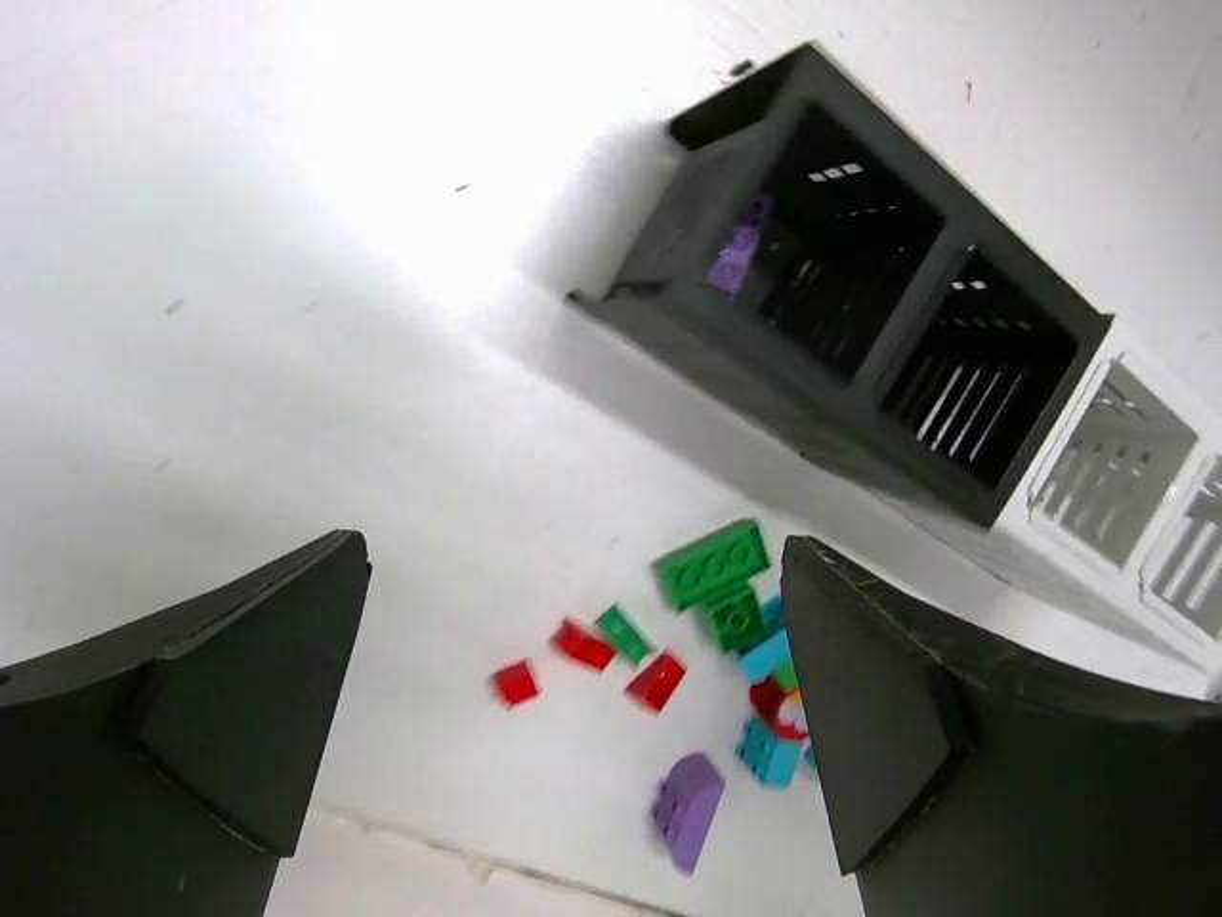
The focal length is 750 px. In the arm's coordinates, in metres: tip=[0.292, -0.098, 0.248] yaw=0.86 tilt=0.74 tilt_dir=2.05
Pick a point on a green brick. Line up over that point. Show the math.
Green brick: at (697, 572)
Going straight down, the gripper lands at: (434, 403)
Error right in the picture ≈ 0.144 m
Error up in the picture ≈ -0.102 m
Picture right, in the arm's axes = (cos(yaw), sin(yaw)) = (cos(0.86), sin(0.86)) = (0.652, 0.758)
Picture up, in the arm's axes = (-sin(yaw), cos(yaw)) = (-0.758, 0.652)
Move = error right × picture right + error up × picture up = 0.144 × (0.652, 0.758) + (-0.102) × (-0.758, 0.652) = (0.171, 0.043) m
New position = tip + move = (0.292, -0.098) + (0.171, 0.043) = (0.463, -0.055) m
Length of the move = √(0.171² + 0.043²) = 0.176 m
Lined up before the move (within 0.02 m)? 0.176 ≥ 0.02, so no
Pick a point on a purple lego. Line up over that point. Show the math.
Purple lego: at (690, 793)
Going straight down, the gripper lands at: (434, 403)
Error right in the picture ≈ 0.137 m
Error up in the picture ≈ -0.234 m
Picture right, in the arm's axes = (cos(yaw), sin(yaw)) = (cos(0.86), sin(0.86)) = (0.652, 0.758)
Picture up, in the arm's axes = (-sin(yaw), cos(yaw)) = (-0.758, 0.652)
Move = error right × picture right + error up × picture up = 0.137 × (0.652, 0.758) + (-0.234) × (-0.758, 0.652) = (0.267, -0.049) m
New position = tip + move = (0.292, -0.098) + (0.267, -0.049) = (0.559, -0.147) m
Length of the move = √(0.267² + (-0.049)²) = 0.271 m
Lined up before the move (within 0.02 m)? 0.271 ≥ 0.02, so no
